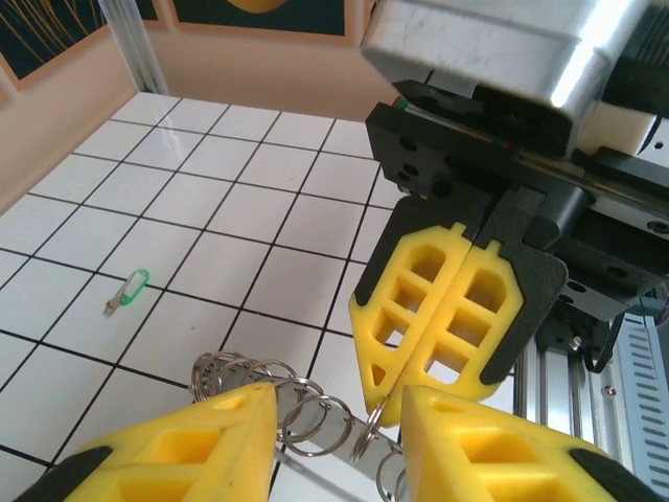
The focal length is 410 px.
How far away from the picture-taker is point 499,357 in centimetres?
11.4

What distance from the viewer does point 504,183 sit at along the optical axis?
12.1cm

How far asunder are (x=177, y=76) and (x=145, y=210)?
1.230 feet

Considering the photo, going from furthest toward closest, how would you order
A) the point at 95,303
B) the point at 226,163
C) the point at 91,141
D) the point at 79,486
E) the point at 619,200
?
1. the point at 91,141
2. the point at 226,163
3. the point at 95,303
4. the point at 619,200
5. the point at 79,486

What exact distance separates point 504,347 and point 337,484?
0.984 ft

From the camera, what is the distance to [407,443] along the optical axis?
0.09 meters

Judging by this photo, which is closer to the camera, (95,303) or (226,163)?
(95,303)

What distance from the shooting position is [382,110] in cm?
13.7

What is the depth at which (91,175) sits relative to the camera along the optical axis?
635 millimetres

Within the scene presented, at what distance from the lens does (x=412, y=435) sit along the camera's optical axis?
8.0cm

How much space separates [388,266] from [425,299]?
0.050 ft

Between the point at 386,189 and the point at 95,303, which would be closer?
the point at 95,303

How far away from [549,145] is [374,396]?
0.09m

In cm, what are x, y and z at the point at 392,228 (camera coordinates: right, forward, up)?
(1.9, 12.9, 0.8)

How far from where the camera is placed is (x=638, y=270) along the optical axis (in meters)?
0.13

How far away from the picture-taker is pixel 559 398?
39.4 cm

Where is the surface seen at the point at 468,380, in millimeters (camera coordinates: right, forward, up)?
(39, 117, -36)
